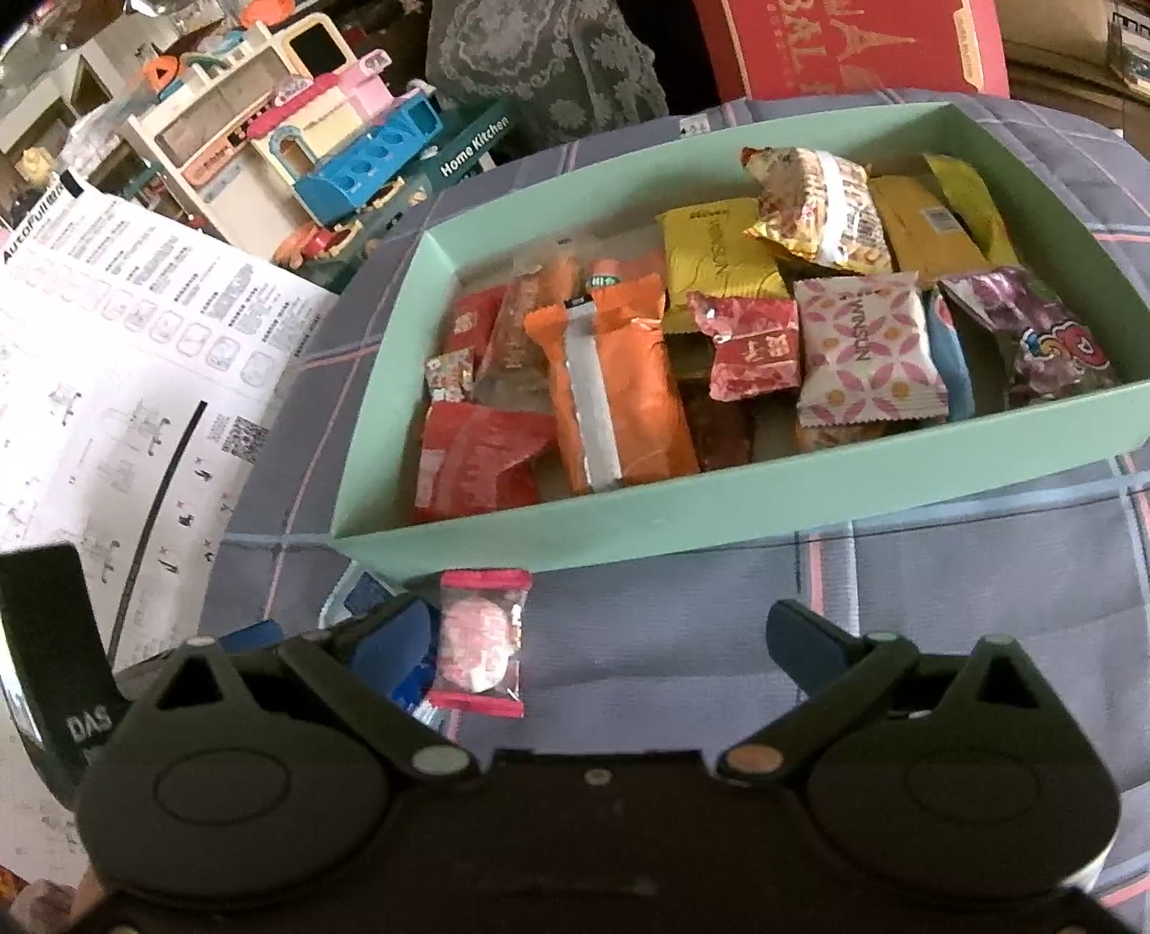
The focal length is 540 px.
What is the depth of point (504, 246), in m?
0.35
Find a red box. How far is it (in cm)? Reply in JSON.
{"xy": [768, 49], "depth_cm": 41.7}
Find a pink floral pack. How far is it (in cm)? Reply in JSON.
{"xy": [864, 325], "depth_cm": 19.7}
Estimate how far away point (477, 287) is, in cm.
35.7
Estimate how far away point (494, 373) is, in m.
0.28
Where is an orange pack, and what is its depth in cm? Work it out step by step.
Position in the image: (624, 432)
Edge pixels: (551, 397), (669, 374)
Size in the image = √((669 - 551)² + (397 - 374)²) = 120 px
Real size ≈ 5.2 cm
Distance from the camera = focal length × real size / size in the image = 540 × 5.2 / 120 = 23.4 cm
